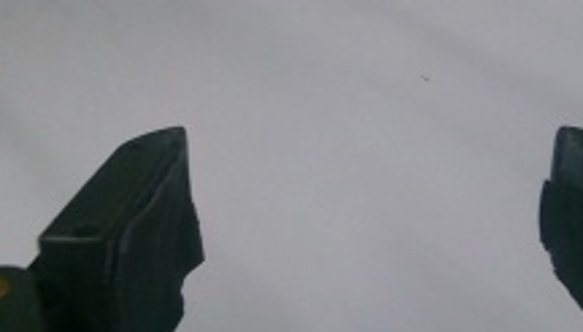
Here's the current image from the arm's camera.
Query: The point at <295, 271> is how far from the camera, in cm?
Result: Around 17.9 cm.
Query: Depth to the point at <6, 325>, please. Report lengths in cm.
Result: That's 6.4 cm.
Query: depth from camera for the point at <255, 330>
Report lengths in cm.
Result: Around 16.4 cm.
